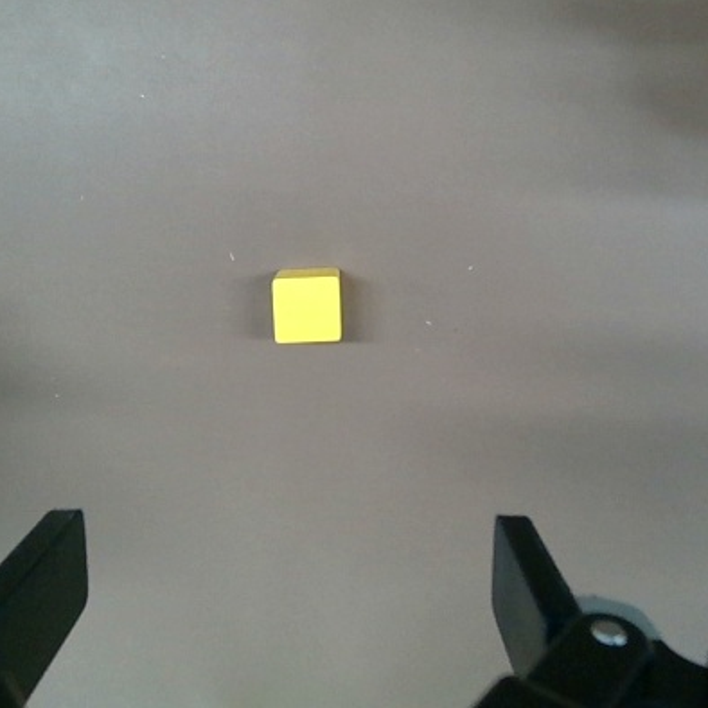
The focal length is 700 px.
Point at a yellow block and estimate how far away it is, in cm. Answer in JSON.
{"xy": [308, 293], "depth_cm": 51.7}
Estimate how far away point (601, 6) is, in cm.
51.9
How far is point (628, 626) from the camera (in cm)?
10.4
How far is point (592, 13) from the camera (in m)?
0.520
